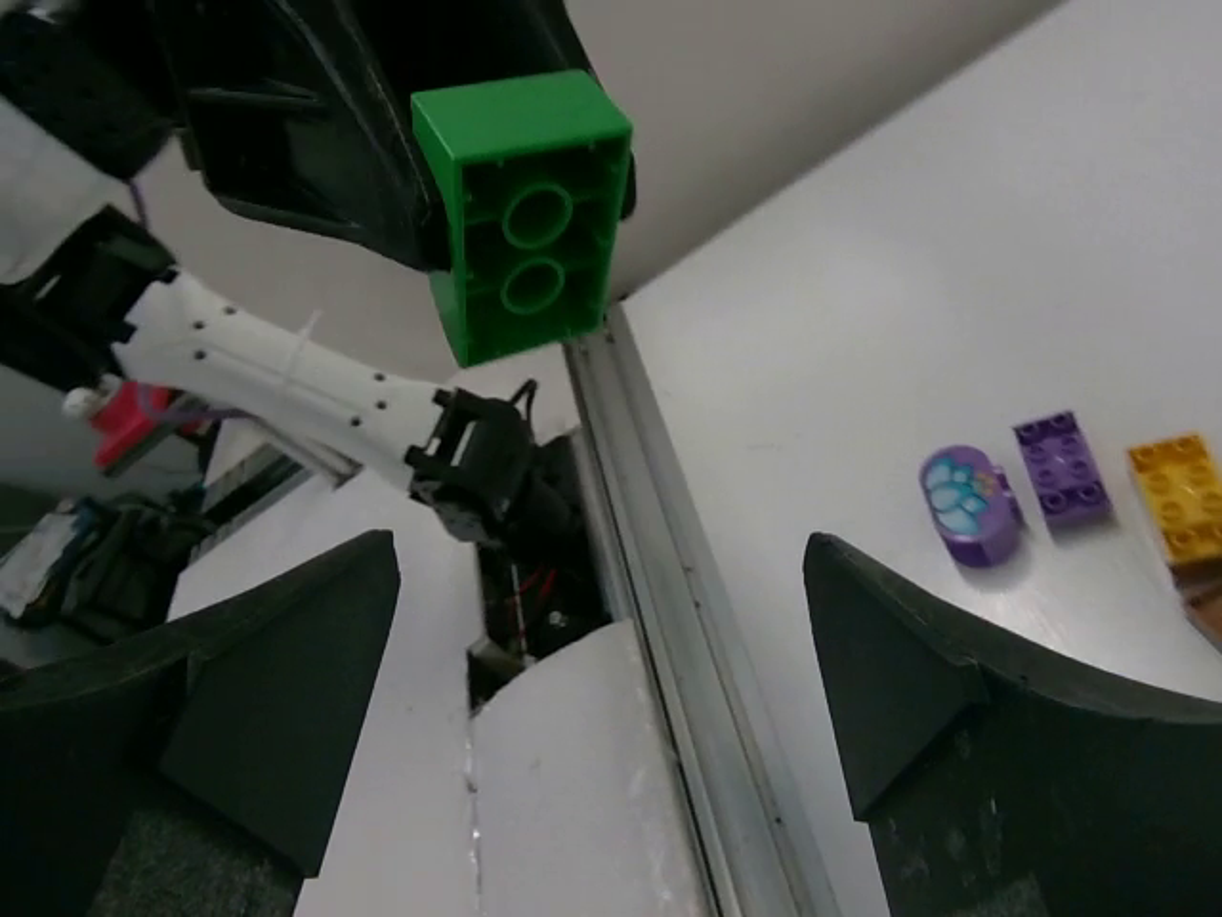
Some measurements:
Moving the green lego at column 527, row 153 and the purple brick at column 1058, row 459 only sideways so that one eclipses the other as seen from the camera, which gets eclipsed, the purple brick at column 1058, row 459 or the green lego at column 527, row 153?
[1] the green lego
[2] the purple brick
2
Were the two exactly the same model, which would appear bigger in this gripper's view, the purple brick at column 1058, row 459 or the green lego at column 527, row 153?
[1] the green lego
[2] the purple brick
1
